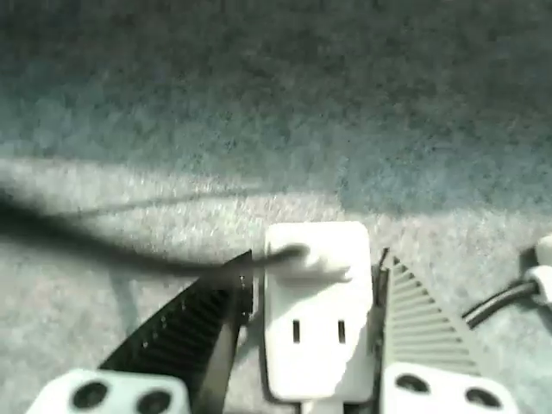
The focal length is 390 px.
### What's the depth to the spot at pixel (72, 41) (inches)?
5.8in

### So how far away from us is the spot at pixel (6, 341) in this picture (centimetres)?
11.5cm

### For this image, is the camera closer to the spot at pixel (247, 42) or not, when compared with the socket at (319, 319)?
No

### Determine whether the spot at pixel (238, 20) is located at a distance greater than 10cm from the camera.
Yes

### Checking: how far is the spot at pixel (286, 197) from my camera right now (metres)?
0.135m

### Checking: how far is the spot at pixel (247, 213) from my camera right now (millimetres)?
133mm

